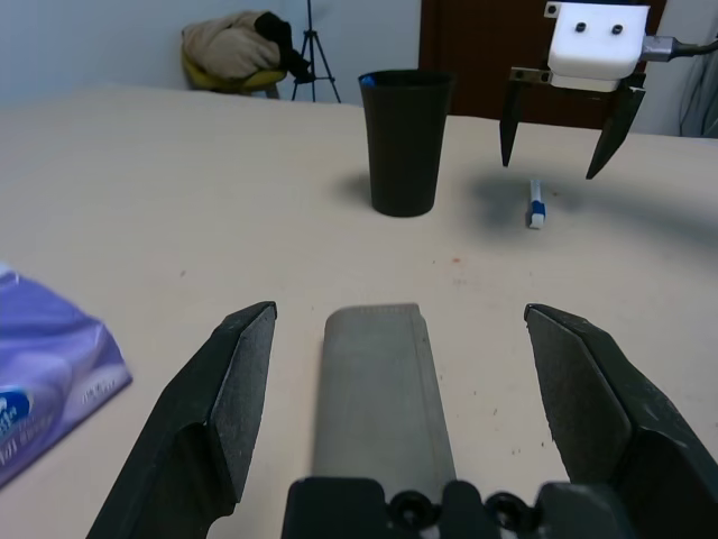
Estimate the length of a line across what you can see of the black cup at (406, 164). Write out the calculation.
Real span ≈ 13.0 cm
Endpoints: (406, 71), (406, 216)
Span in the image = 216 - 71 = 145 px
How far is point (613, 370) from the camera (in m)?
0.085
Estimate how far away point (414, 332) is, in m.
0.231
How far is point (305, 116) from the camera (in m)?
0.709
